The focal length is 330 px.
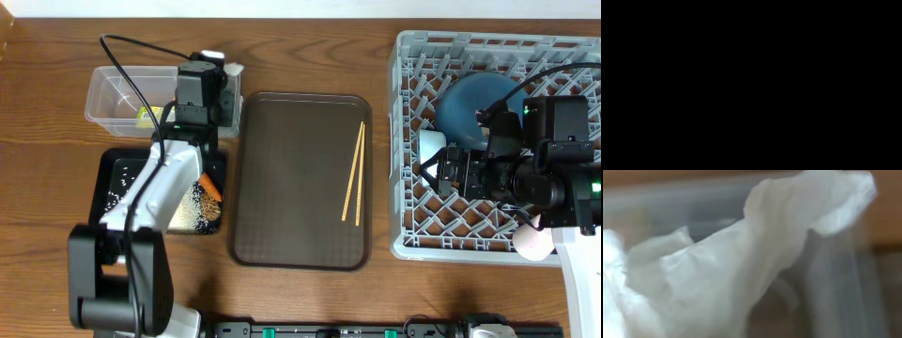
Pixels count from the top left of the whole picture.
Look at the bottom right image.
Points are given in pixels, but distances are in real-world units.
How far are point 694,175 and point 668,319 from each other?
0.616 feet

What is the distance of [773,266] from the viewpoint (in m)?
0.13

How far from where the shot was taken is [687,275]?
0.379 feet

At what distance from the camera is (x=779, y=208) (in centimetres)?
12.4

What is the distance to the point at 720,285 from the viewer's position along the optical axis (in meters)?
0.12

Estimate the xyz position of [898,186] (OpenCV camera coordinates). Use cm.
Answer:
(10.3, -4.9, 26.2)

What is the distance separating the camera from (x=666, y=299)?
0.370 feet

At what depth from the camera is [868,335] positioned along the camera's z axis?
0.22 metres

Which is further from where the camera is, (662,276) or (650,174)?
(650,174)

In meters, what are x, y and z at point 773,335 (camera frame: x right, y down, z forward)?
(0.012, 0.054, 0.226)

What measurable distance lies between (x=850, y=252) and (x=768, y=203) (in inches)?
5.17

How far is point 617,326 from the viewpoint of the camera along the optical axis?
10.9 centimetres

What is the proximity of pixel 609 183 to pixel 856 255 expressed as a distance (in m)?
0.21

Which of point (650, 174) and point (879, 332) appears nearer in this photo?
point (879, 332)

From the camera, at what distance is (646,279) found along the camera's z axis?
11.1 cm

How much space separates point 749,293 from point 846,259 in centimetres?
12.9

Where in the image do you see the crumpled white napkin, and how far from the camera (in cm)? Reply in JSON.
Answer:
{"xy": [703, 287], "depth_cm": 11.7}
